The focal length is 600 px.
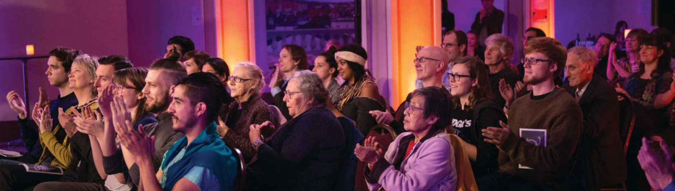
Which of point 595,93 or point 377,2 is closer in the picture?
point 595,93

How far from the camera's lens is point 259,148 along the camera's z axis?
288cm

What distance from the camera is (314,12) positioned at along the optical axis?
7793 millimetres

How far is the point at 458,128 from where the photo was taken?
120 inches

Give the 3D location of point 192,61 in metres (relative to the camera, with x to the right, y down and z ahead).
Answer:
(-1.16, -0.27, 4.80)

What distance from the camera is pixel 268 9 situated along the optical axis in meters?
7.77

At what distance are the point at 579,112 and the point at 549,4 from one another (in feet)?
14.7

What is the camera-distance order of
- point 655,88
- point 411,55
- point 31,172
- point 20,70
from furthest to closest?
point 20,70 > point 411,55 > point 655,88 > point 31,172

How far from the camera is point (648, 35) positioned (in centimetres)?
426

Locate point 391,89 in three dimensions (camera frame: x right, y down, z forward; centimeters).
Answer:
(55, -6, 609)

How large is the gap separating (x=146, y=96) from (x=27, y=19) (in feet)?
17.7

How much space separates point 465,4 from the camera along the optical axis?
309 inches

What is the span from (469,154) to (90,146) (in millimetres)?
1872

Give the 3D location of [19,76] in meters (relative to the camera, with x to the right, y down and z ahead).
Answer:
(-3.96, -0.24, 7.49)

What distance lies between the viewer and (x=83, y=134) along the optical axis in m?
3.02

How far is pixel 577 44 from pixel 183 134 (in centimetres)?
646

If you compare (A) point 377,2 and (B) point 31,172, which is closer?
(B) point 31,172

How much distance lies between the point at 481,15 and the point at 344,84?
267 centimetres

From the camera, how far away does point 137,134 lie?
2086 mm

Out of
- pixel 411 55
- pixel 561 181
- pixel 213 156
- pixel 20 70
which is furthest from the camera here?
pixel 20 70

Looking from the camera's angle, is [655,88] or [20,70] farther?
[20,70]

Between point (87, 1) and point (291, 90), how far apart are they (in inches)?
224

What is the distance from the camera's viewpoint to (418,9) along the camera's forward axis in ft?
19.8
